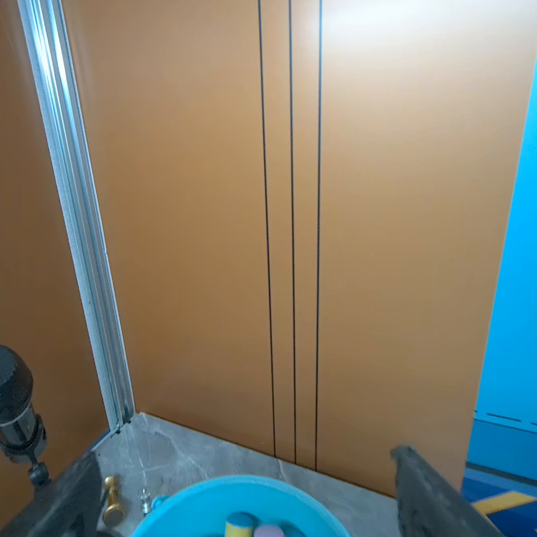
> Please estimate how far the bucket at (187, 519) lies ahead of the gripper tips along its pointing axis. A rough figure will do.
In the pointing direction, the distance still to close between the jaws and the bucket at (187, 519) is 5 inches.
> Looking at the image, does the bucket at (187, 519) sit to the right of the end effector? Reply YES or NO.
NO
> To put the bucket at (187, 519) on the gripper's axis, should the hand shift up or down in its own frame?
For pointing at the bucket at (187, 519), the required vertical shift in the gripper's own frame is down.
